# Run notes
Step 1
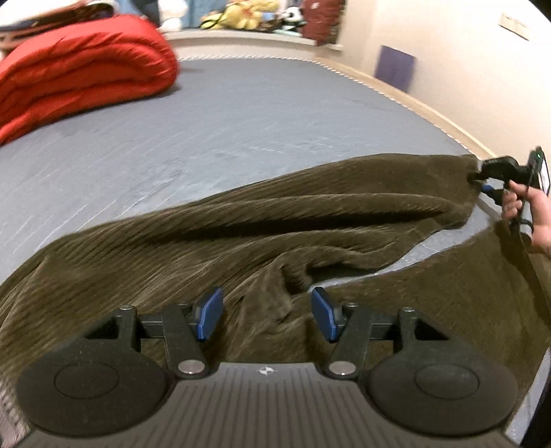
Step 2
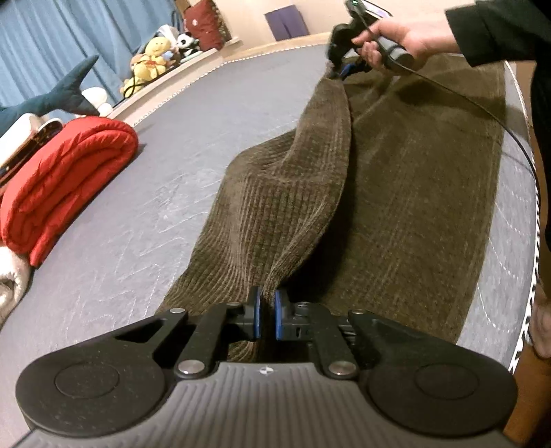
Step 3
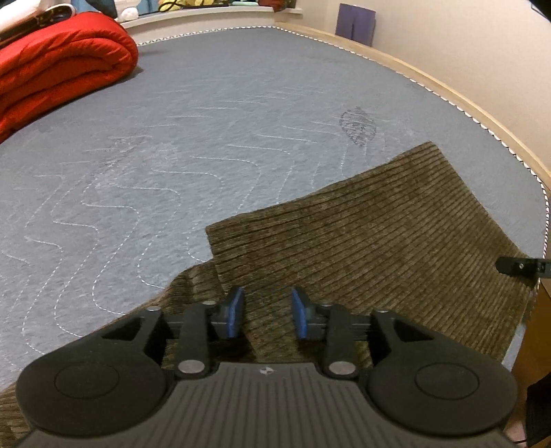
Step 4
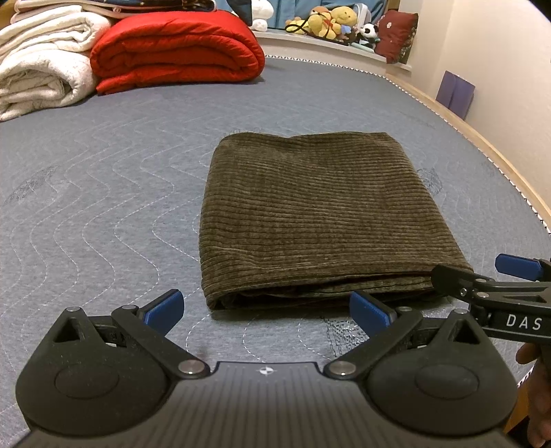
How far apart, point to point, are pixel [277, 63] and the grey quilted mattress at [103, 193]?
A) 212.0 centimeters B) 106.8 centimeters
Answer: B
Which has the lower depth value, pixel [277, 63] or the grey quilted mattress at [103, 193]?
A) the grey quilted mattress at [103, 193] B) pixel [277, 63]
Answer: A
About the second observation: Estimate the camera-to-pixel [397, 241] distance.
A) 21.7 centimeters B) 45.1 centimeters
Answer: A
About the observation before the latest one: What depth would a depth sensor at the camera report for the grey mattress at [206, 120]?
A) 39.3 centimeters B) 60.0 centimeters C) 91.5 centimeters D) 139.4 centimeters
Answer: A
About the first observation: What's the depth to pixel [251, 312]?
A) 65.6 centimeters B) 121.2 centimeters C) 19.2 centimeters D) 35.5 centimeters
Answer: C
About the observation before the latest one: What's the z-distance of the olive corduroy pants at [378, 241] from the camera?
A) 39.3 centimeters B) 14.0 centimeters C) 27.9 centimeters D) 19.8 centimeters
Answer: D
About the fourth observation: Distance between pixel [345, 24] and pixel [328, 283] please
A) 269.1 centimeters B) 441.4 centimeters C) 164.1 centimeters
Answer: C
